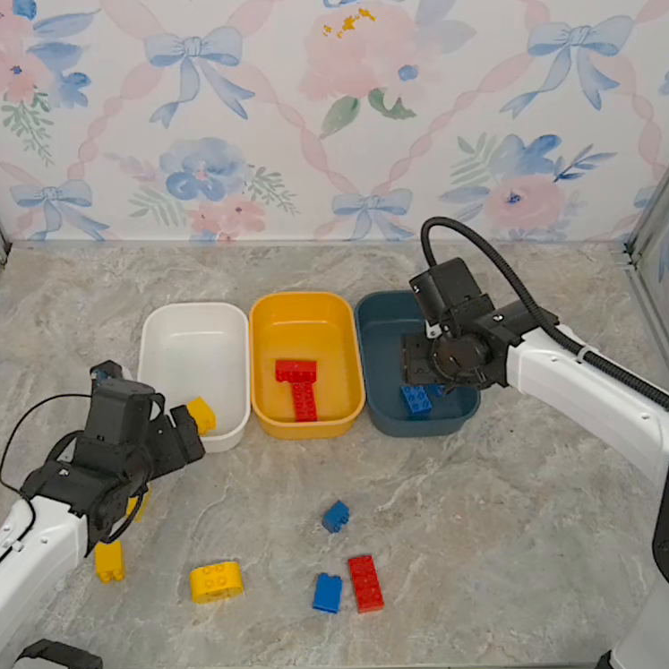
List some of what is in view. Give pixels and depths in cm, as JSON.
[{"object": "red lego brick", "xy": [287, 370], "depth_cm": 102.8}, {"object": "large yellow lego brick", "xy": [220, 580], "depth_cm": 82.1}, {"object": "blue lego brick", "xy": [327, 597], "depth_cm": 83.6}, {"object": "small blue lego brick", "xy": [338, 513], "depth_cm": 89.7}]
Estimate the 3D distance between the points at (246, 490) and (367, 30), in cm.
67.7
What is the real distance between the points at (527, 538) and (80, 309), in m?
0.779
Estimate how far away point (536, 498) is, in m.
0.929
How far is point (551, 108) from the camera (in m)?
1.052
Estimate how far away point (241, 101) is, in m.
1.049
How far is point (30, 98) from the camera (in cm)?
103.6
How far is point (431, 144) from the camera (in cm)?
110.5
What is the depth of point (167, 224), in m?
1.238
